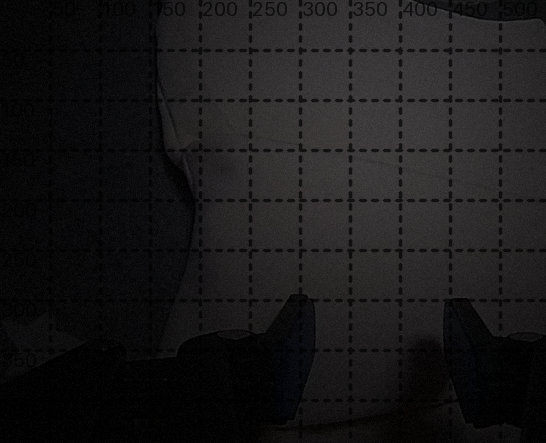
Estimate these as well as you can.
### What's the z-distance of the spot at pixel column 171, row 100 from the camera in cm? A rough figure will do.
Roughly 25cm.

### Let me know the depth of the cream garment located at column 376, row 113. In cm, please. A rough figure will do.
Roughly 28cm.

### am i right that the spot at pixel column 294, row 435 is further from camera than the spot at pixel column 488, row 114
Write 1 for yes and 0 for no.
0

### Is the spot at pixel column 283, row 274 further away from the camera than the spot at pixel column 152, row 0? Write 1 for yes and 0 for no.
0

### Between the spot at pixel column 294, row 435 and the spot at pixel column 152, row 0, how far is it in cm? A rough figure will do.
Roughly 26cm.

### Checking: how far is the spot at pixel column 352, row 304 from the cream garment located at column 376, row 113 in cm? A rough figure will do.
Roughly 13cm.

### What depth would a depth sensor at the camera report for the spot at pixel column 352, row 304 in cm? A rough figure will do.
Roughly 18cm.

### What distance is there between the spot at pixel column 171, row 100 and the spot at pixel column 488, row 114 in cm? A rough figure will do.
Roughly 17cm.

